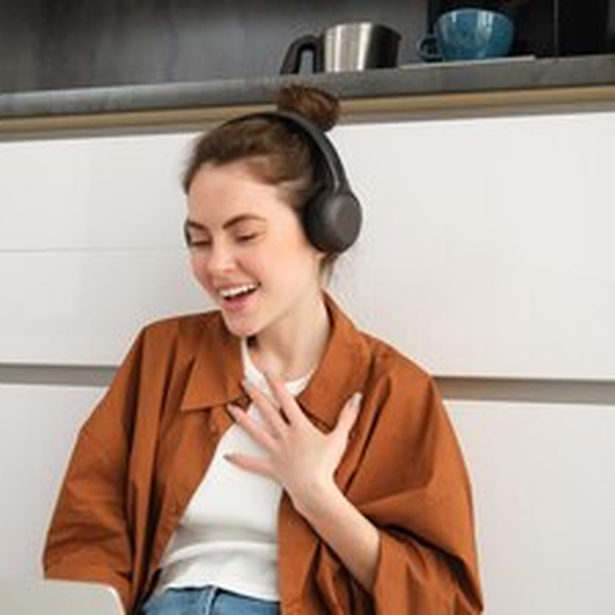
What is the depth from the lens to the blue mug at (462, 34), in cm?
166.3
